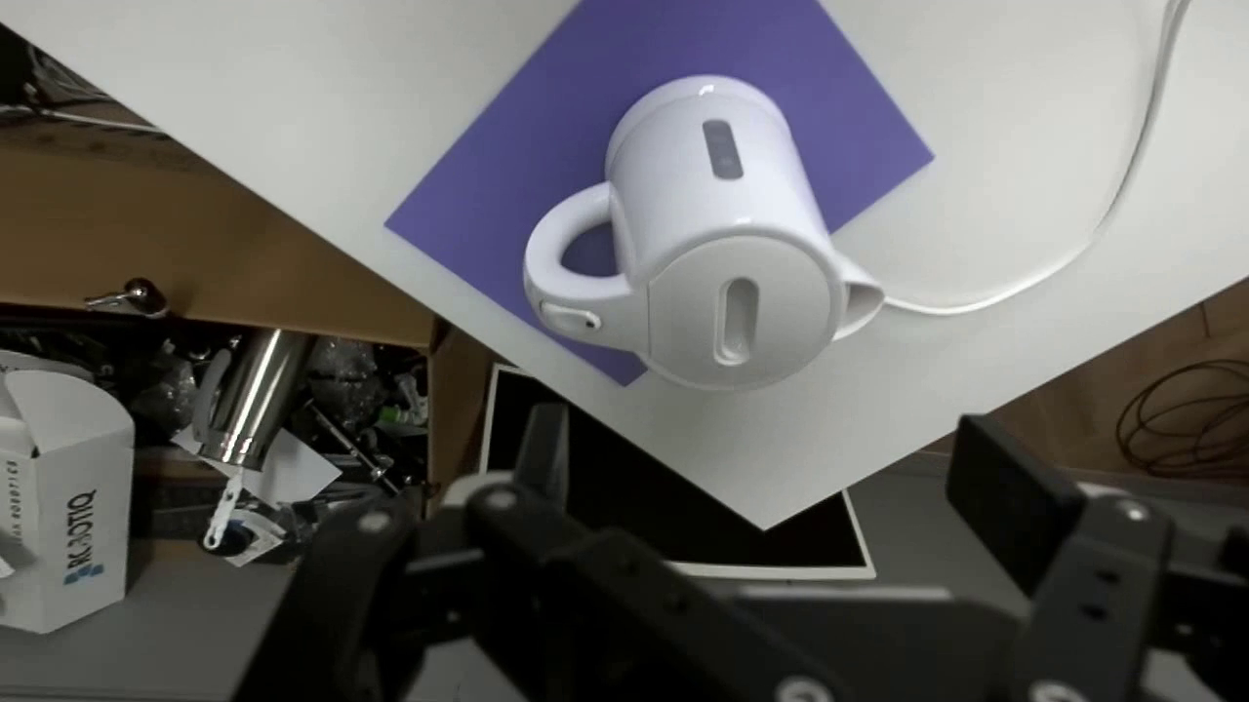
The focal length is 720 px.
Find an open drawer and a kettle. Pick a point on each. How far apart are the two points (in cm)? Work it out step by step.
Open drawer: at (293, 245), depth ~ 100.1 cm
Kettle: at (718, 205), depth ~ 36.6 cm
Offset across the image ~ 52.0 cm
Depth offset = 100.1 - 36.6 = 63.5 cm
Total distance = sqrt(offset across the image**2 + depth offset**2) = sqrt(52.0**2 + 63.5**2) = 82.1 cm
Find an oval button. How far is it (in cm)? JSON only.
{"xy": [570, 317], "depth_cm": 39.5}
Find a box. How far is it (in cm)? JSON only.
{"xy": [73, 517], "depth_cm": 95.2}
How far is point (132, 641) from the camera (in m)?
1.097
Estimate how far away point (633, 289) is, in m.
0.378
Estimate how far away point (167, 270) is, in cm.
91.5
